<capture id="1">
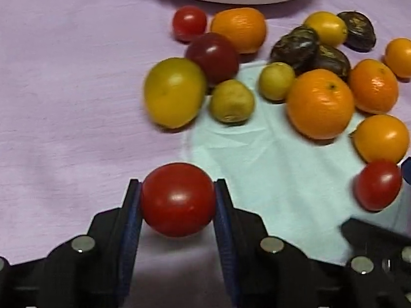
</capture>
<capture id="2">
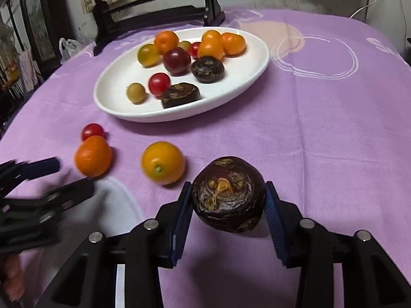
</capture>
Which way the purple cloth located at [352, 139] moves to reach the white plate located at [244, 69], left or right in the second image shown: left.
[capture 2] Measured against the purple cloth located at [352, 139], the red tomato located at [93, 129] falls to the left in the image.
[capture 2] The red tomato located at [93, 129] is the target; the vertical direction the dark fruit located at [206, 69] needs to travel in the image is down.
